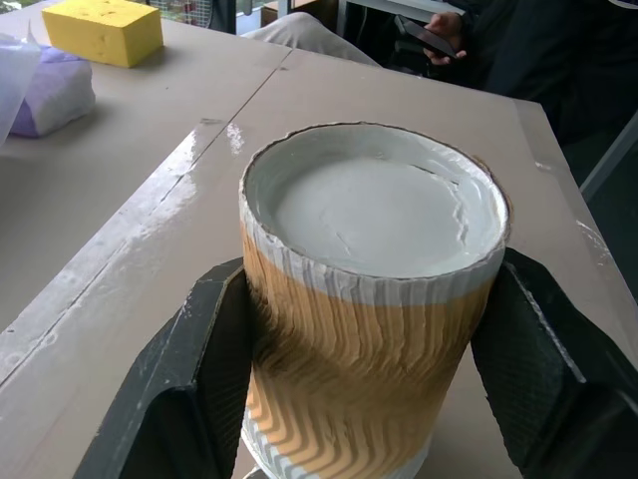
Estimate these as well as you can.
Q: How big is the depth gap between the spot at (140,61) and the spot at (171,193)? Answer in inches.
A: Roughly 6.6 inches.
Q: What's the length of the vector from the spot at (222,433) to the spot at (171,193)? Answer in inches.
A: That's roughly 11.0 inches.
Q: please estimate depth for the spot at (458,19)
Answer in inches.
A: It's roughly 34.1 inches from the lens.
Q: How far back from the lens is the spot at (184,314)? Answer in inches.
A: Maybe 2.8 inches.
